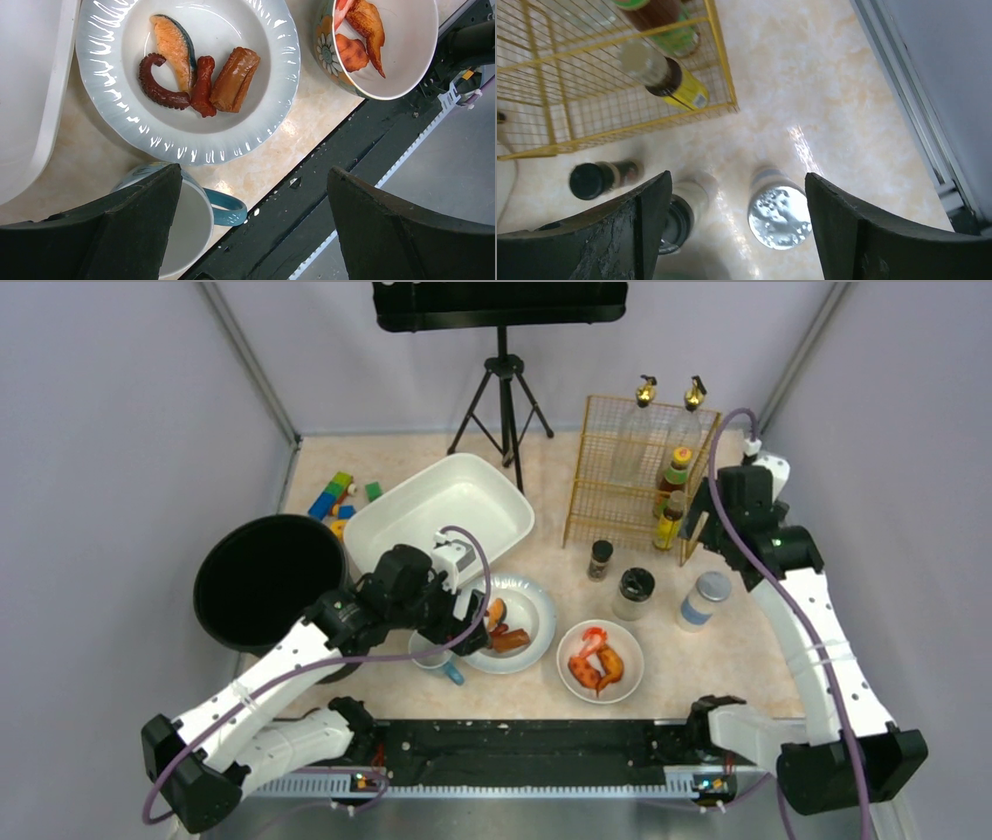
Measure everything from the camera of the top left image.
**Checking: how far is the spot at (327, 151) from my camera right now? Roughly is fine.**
353 millimeters.

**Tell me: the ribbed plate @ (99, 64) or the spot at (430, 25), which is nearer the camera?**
The ribbed plate @ (99, 64).

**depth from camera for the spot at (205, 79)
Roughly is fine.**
258 millimeters.

